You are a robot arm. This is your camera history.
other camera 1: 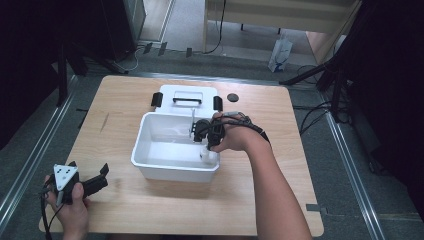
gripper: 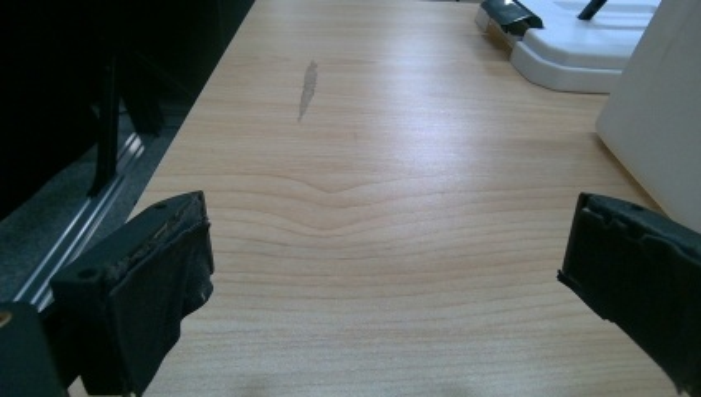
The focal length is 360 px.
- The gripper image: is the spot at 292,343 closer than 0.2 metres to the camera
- Yes.
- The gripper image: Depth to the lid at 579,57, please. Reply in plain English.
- I'd estimate 0.257 metres.
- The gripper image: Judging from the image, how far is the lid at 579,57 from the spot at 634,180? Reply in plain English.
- My estimate is 0.112 metres.
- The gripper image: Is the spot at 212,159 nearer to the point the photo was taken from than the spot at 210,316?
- No.
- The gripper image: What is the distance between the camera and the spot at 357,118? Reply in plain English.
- I'd say 0.224 metres.
